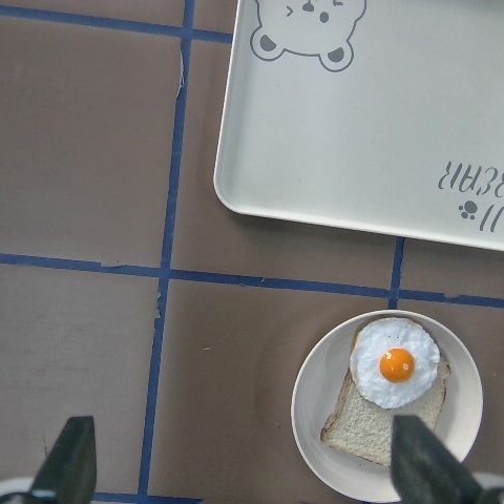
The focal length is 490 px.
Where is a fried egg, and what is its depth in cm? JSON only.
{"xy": [395, 356], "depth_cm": 47.9}
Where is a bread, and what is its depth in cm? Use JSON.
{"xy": [358, 429], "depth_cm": 49.7}
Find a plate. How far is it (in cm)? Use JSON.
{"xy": [362, 480], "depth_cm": 50.9}
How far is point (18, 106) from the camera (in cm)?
47.3
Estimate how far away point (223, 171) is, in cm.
48.6
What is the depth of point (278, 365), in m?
0.507
